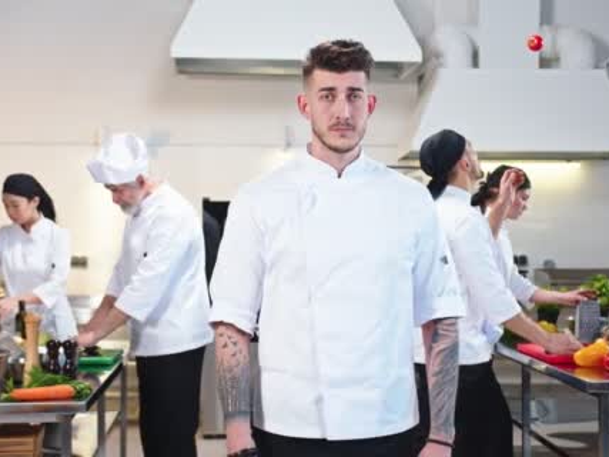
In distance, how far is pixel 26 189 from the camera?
4335mm

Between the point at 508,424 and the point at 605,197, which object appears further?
the point at 605,197

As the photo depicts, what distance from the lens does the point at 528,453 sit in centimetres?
396

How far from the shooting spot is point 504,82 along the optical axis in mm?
6138

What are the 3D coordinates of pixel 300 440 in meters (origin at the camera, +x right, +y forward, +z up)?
(-0.01, 1.87, -0.39)

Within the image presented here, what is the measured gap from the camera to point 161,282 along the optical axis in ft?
11.2

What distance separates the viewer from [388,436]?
1.88 metres

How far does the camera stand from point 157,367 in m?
3.47

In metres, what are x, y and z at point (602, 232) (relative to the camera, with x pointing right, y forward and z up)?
(2.00, 6.80, -0.02)

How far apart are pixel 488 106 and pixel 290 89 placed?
1.30m

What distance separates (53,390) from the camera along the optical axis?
276 centimetres

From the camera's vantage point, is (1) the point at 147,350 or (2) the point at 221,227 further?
(2) the point at 221,227

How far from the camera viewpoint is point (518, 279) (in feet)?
13.1

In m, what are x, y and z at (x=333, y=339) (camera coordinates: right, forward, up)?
(0.05, 1.86, -0.20)

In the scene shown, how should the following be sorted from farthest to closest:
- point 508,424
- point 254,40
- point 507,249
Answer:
point 254,40
point 507,249
point 508,424

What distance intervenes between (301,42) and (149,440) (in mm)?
3051

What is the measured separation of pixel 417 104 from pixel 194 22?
162 centimetres

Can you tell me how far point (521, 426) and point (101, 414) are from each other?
1.71m

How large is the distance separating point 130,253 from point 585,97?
11.8 ft

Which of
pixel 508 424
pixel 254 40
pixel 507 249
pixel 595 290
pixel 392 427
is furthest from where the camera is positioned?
pixel 254 40

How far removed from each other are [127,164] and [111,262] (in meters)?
3.16

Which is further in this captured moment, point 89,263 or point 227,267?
point 89,263

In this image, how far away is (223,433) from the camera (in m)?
5.81
